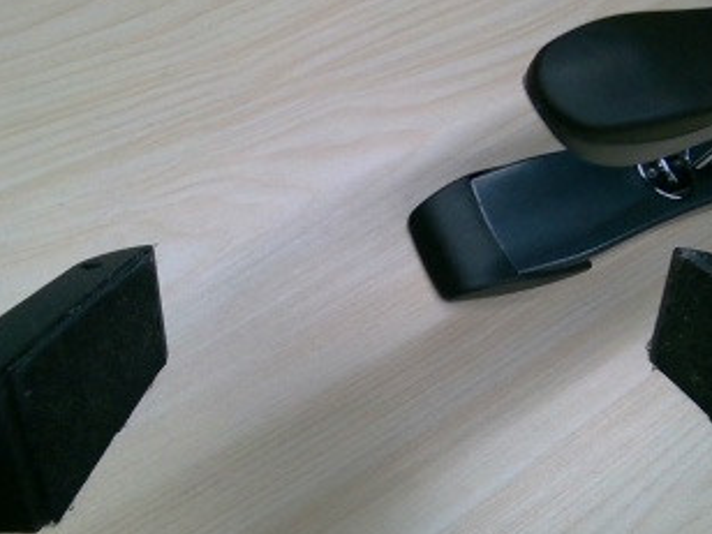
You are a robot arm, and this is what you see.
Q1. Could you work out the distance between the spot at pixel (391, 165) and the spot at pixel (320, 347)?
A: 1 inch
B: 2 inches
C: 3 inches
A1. C

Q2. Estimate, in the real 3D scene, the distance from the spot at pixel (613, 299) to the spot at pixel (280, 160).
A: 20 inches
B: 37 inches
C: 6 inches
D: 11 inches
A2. C

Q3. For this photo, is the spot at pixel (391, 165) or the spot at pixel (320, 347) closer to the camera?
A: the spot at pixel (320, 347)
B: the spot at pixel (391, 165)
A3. A

